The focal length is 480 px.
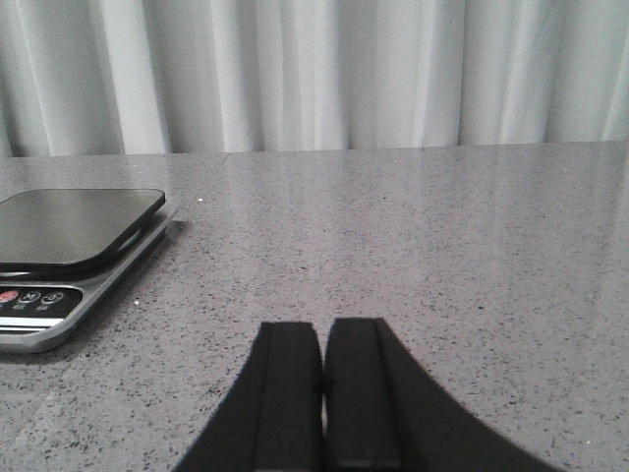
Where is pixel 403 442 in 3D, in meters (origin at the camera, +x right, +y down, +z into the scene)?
(0.013, 0.032, 0.071)

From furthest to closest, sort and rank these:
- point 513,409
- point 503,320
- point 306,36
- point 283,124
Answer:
point 283,124, point 306,36, point 503,320, point 513,409

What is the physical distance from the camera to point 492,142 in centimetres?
69.4

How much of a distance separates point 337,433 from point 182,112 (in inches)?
28.13

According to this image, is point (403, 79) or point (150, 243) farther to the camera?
point (403, 79)

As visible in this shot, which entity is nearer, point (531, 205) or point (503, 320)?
point (503, 320)

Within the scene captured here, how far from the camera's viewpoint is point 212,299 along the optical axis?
325 mm

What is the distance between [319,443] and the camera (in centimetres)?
7.3

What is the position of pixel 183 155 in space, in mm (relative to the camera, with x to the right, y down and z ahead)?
(-183, -98, 693)

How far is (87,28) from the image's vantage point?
0.70 metres

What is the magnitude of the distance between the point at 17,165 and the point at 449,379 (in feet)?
2.17

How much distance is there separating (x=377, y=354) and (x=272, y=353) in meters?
0.02

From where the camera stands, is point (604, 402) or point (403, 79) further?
point (403, 79)

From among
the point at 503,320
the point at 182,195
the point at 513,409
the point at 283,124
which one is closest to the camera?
the point at 513,409

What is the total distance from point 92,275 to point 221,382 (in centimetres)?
12.4

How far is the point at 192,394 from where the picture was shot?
0.24 m

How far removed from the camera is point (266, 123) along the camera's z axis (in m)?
0.71

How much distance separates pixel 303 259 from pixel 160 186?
261 millimetres

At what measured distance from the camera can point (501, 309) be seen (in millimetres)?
303

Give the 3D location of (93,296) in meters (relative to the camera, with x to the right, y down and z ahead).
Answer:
(-0.132, 0.044, 0.296)

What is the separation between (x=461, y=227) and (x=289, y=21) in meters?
0.39

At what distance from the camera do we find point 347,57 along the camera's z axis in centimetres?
65.8

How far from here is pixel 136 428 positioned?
22.4 cm
